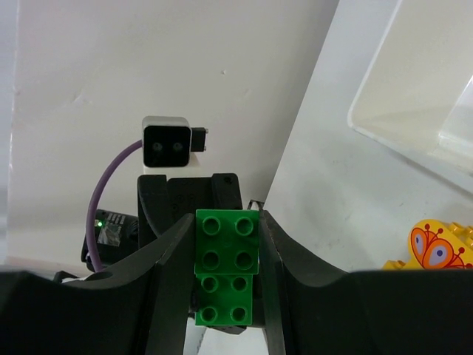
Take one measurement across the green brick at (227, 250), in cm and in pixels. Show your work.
Physical size: about 3.3 cm
Opposite edges: (227, 210), (227, 274)
Size in pixels = 274 - 210 = 64 px
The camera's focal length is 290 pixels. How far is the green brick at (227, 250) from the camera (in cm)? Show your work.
Distance = focal length * physical size / size in pixels = 290 * 3.3 / 64 = 15.0 cm
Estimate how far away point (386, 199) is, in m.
0.32
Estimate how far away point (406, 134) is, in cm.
26.1
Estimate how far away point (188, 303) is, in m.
0.12
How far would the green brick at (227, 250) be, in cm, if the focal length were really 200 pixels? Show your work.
Distance = focal length * physical size / size in pixels = 200 * 3.3 / 64 = 10.3 cm
